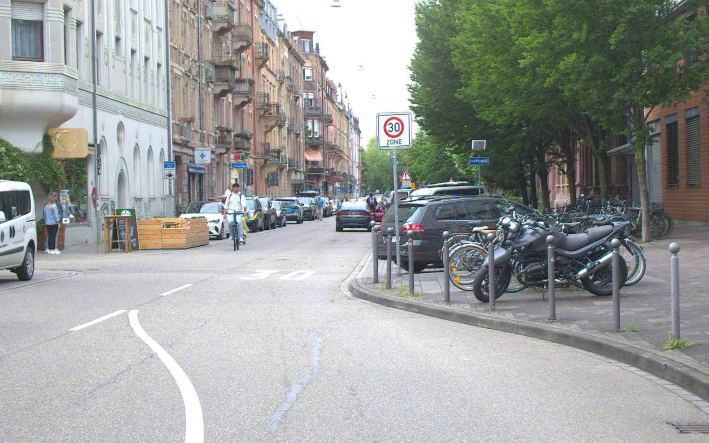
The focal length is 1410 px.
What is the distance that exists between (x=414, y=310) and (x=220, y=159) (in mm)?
52600

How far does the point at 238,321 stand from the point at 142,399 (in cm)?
668

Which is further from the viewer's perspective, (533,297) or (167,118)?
(167,118)

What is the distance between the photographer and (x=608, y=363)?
13160 mm

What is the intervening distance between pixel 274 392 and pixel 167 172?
163ft

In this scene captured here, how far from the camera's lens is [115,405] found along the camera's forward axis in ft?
34.6

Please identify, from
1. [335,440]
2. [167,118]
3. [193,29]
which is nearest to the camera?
[335,440]

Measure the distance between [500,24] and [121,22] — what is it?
52.1 ft

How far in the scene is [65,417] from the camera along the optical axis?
9929 mm

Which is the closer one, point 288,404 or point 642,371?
point 288,404

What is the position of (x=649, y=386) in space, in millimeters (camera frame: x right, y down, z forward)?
(2432, 1348, 11625)

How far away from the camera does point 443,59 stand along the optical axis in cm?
5833

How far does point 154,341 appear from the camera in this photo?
1519 cm

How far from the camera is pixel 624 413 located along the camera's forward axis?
10141 mm

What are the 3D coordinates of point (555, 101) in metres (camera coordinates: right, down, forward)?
(5.94, -3.52, 41.70)

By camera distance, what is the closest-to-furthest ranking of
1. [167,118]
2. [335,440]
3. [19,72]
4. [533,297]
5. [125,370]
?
1. [335,440]
2. [125,370]
3. [533,297]
4. [19,72]
5. [167,118]

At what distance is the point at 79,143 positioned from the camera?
4179 cm

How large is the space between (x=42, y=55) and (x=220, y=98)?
3481 cm

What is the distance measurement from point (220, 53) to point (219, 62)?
2.25 ft

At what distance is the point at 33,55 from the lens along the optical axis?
4087cm

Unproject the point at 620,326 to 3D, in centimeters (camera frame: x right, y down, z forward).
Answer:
(288, 113, 1529)

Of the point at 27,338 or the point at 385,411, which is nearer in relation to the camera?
the point at 385,411

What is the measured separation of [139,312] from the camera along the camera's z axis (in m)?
19.0
